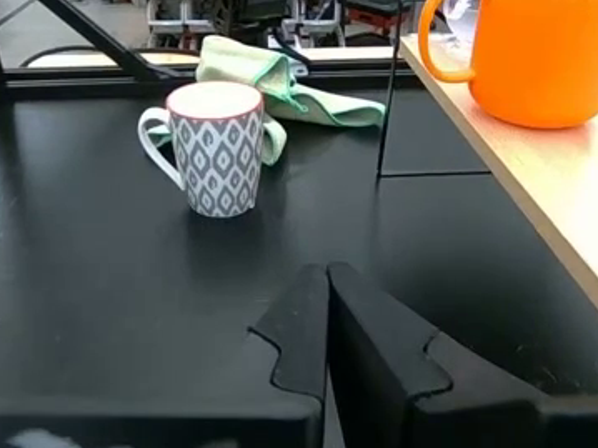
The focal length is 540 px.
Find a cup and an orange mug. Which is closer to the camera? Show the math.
Cup: at (210, 117), depth ≈ 43.7 cm
Orange mug: at (562, 4), depth ≈ 28.3 cm
Compare the depths: 28.3 < 43.7
Closer: orange mug
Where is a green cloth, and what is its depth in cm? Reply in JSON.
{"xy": [252, 65], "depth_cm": 61.7}
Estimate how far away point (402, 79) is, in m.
0.78
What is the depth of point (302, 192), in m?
0.54
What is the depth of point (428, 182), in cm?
55.3
